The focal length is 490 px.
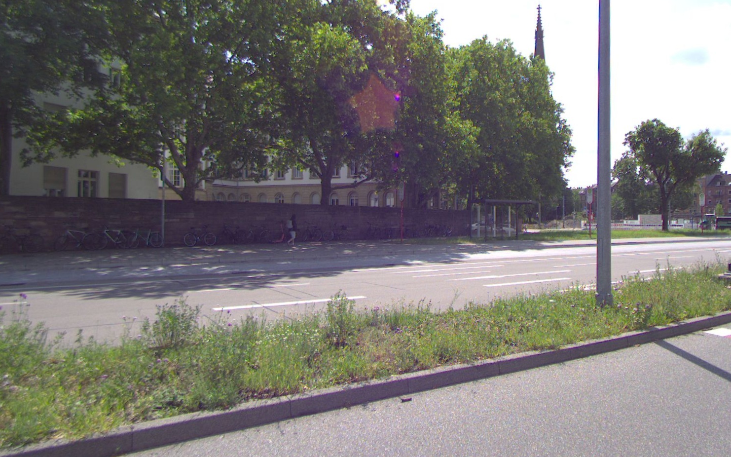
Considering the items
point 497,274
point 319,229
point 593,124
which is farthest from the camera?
point 319,229

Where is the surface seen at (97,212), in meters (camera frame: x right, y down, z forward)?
(-11.80, -0.68, 22.30)

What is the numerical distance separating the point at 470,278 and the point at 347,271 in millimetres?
4191

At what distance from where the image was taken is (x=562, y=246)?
26.6 metres

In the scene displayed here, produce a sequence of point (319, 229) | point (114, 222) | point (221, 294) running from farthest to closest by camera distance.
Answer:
point (319, 229) → point (114, 222) → point (221, 294)

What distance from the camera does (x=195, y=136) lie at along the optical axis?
83.2 feet

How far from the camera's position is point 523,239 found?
28.6 m

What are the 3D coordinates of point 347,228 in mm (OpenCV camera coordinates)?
(-1197, 10, 32445)

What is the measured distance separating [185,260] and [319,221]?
12.8 m

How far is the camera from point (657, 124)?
44453 millimetres

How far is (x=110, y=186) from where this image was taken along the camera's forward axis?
1288 inches

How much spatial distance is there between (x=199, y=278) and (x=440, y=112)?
2267cm

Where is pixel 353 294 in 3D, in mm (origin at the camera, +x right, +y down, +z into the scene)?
(-232, 1259, 9713)

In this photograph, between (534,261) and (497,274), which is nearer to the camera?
(497,274)

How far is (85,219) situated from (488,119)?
25.7 m

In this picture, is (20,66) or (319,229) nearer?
(20,66)

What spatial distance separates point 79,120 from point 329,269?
55.3 feet

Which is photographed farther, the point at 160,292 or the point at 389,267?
the point at 389,267

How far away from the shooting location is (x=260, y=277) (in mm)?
13433

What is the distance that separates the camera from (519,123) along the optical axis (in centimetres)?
4033

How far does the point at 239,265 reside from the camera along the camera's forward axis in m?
17.6

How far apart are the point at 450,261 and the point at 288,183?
53.1m

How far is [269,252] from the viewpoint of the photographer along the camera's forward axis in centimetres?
2028
